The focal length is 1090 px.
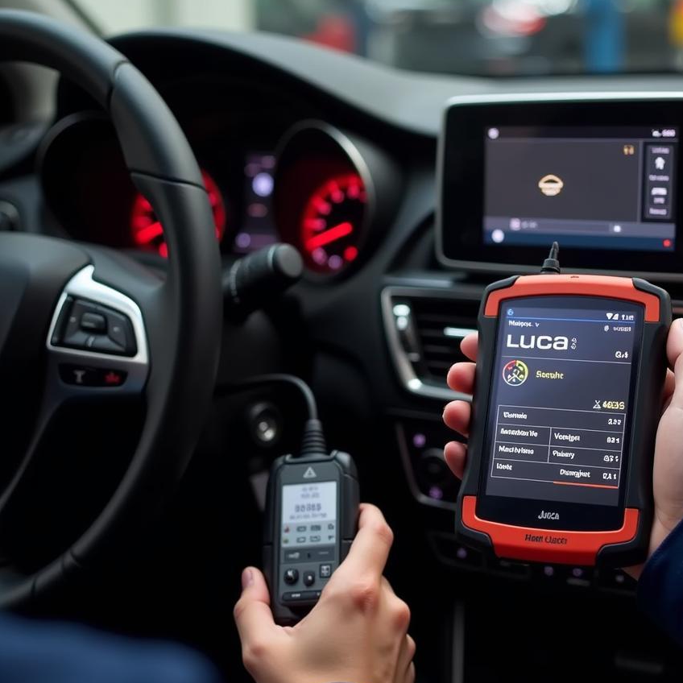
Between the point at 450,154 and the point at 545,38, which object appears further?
the point at 545,38

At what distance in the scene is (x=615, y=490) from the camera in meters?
1.11

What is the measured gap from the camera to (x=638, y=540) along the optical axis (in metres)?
1.08

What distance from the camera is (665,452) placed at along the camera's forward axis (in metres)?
1.08

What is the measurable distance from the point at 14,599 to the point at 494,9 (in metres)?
8.79

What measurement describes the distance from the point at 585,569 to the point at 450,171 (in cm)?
56

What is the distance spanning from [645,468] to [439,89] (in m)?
0.86

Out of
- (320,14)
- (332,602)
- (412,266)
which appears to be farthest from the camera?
(320,14)

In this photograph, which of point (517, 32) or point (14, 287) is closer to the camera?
point (14, 287)

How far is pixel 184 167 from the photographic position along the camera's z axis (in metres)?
1.22

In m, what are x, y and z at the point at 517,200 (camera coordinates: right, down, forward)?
(0.24, -0.19, 1.48)

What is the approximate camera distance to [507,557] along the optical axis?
3.84 ft

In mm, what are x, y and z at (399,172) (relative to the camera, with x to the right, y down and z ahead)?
(89, -258, 1673)

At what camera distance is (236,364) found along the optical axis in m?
1.45

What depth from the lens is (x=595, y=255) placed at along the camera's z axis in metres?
1.44

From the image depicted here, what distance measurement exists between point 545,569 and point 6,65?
1.38 metres

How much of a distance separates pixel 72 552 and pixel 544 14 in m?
8.45

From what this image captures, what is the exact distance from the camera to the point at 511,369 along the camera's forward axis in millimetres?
1195

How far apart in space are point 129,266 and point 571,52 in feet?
25.0

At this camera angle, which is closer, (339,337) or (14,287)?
(14,287)

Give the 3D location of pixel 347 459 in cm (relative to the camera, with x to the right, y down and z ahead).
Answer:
(1, 14, 131)

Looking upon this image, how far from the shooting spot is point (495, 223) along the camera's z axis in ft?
4.91

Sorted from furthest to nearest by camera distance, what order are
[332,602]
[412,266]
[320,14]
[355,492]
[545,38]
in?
1. [320,14]
2. [545,38]
3. [412,266]
4. [355,492]
5. [332,602]
